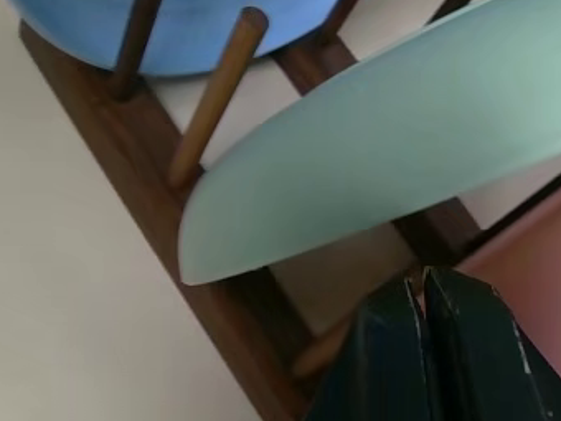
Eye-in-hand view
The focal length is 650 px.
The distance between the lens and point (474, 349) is 0.068 meters.
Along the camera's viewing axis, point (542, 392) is 0.065 meters out.
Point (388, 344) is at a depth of 0.070 meters.
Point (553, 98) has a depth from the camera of 0.087 meters.
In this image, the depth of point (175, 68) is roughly 0.257 meters.
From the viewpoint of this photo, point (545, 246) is 0.105 meters away.
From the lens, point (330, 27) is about 0.280 meters away.
